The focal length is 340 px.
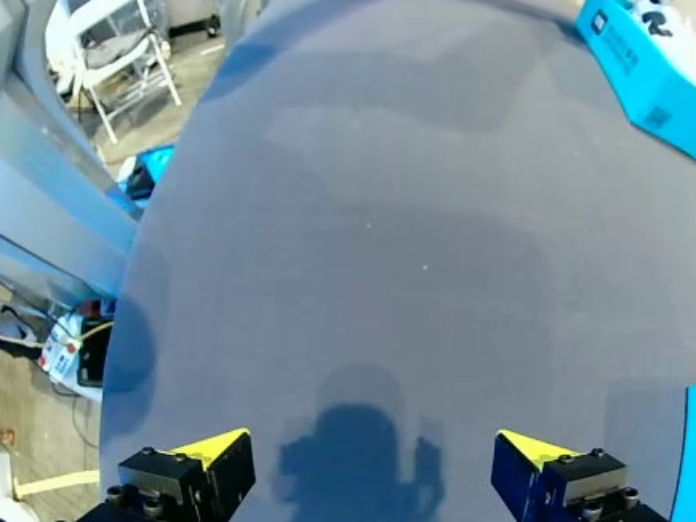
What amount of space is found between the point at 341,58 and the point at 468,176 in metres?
0.258

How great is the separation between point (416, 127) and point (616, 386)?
13.60 inches

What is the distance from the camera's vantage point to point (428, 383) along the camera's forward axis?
0.251m

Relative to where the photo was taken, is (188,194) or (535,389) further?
(188,194)

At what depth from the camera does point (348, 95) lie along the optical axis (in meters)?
0.381

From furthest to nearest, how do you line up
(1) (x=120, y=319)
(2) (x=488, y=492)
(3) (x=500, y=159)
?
(3) (x=500, y=159) > (1) (x=120, y=319) > (2) (x=488, y=492)

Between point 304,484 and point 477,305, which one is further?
point 477,305

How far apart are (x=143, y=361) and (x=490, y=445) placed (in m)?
0.325

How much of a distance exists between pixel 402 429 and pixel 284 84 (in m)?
0.423

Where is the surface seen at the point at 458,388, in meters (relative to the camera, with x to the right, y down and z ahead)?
(0.089, 0.101, 0.247)

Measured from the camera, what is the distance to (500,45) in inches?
17.08

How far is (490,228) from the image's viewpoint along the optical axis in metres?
0.301

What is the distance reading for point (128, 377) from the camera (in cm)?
26.6

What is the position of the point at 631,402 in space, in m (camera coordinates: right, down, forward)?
(0.281, 0.129, 0.223)

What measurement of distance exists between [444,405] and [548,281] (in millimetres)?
154

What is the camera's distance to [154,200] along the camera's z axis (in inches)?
13.47

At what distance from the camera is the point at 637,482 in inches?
7.38

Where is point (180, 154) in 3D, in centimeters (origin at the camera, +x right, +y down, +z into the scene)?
(-20.7, -13.7, 36.6)

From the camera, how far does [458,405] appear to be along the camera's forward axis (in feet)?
0.793

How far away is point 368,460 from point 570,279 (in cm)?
25.1

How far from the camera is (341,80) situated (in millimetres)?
394

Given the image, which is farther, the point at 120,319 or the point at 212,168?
the point at 212,168

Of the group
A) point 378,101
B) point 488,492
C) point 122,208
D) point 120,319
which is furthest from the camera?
point 122,208
